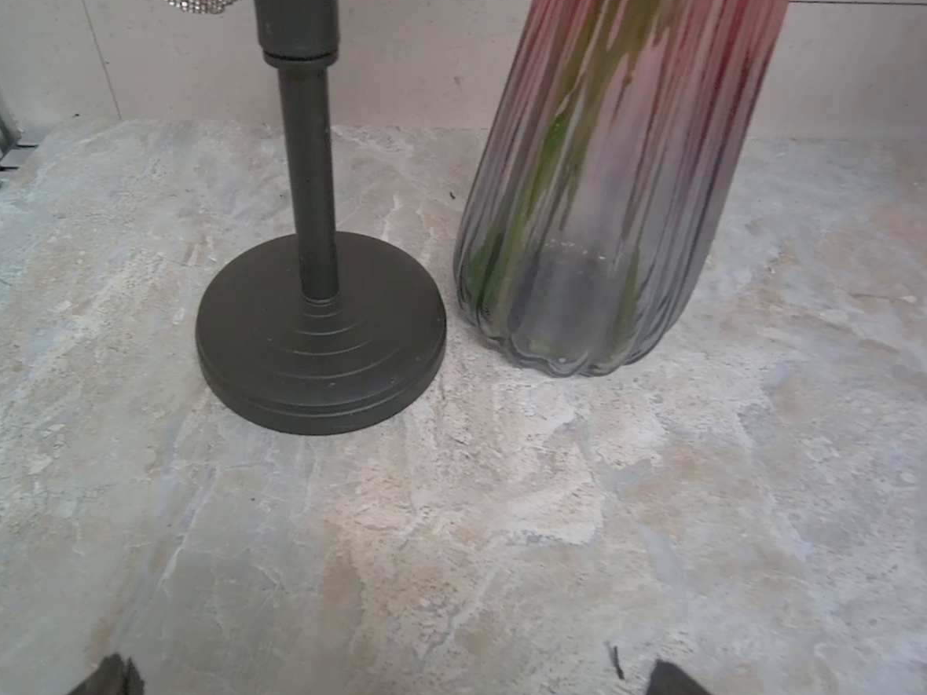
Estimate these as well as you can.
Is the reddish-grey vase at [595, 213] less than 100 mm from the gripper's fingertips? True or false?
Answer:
False.
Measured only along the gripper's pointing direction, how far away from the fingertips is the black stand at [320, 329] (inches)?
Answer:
6 in along the approach axis.
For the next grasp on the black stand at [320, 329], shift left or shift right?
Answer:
I'd say left.
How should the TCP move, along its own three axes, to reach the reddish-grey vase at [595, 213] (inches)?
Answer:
Move 3 in right, 2 in up and 5 in forward.
